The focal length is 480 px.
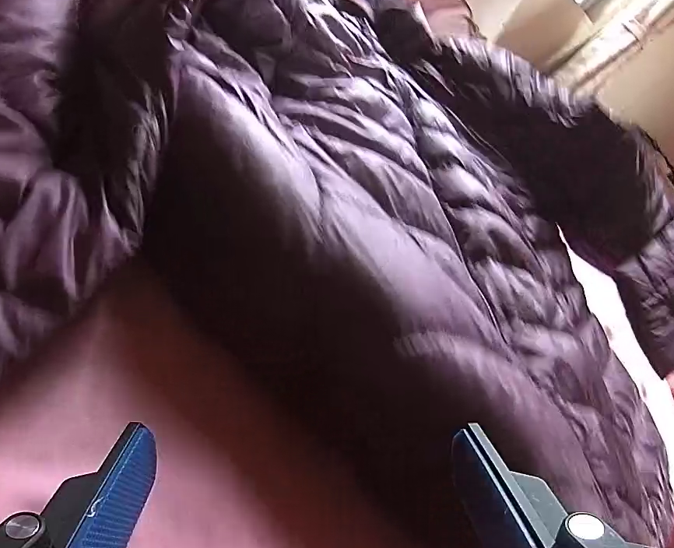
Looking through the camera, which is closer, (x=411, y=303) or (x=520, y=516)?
(x=520, y=516)

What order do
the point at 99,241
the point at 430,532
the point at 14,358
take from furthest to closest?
the point at 430,532
the point at 99,241
the point at 14,358

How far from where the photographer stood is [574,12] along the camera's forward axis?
146.8cm

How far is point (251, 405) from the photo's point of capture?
5.91 inches

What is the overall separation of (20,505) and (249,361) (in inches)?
3.35

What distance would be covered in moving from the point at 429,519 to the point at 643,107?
251.0 cm

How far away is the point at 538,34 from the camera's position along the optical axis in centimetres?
151.1

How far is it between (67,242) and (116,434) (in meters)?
0.055

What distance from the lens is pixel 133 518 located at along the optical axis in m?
0.086

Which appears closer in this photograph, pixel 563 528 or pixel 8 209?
pixel 563 528

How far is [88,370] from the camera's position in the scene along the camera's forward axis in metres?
0.122

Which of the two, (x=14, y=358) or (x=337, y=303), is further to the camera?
(x=337, y=303)

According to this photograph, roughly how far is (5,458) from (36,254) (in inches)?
2.15

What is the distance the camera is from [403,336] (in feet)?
0.443

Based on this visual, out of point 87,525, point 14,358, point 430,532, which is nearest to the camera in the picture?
point 87,525

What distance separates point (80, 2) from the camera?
155mm

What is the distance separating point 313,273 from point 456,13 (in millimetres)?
1053

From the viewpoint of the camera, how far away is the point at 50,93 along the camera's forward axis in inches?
5.29

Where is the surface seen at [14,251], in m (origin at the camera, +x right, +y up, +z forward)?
(-0.085, 0.008, 0.107)

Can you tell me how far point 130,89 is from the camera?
14.1cm

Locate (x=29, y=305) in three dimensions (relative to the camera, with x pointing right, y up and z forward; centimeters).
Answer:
(-7.9, -0.7, 10.6)

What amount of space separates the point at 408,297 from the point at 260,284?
43mm

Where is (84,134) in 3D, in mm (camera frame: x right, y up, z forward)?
(-81, 47, 137)
